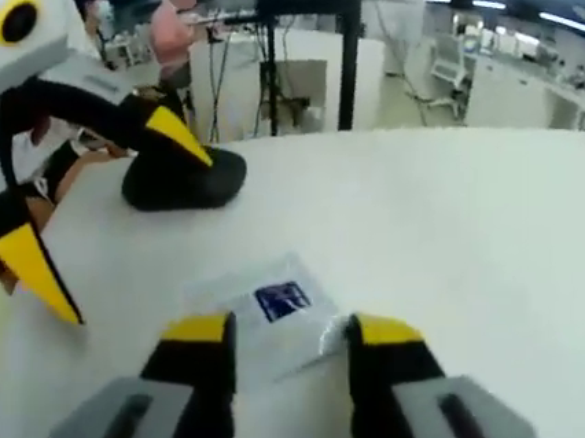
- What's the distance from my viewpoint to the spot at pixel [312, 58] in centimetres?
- 152 cm
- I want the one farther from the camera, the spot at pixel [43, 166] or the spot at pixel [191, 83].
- The spot at pixel [191, 83]
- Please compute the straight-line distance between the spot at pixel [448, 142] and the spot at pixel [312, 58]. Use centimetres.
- 150 cm
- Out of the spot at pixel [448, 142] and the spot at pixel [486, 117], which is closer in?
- The spot at pixel [448, 142]
